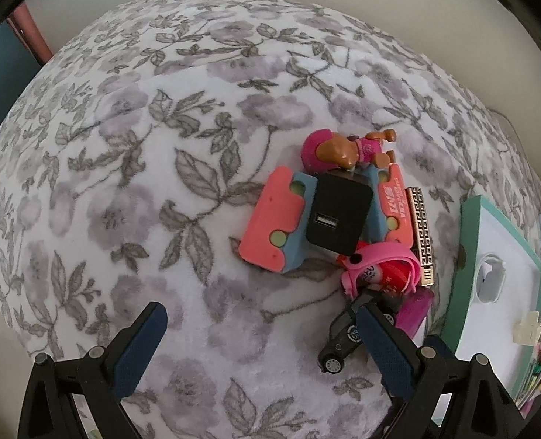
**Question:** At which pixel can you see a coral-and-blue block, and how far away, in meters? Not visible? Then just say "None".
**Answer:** [276, 222], 0.15 metres

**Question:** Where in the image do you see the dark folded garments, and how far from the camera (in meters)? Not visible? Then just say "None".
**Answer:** None

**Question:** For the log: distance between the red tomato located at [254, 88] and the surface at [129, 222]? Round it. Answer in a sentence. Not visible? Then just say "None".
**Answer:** None

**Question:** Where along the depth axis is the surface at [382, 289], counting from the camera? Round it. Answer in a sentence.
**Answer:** The surface at [382, 289] sits about 0.14 metres away.

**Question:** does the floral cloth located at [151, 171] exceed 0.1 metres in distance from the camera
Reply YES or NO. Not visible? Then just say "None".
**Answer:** YES.

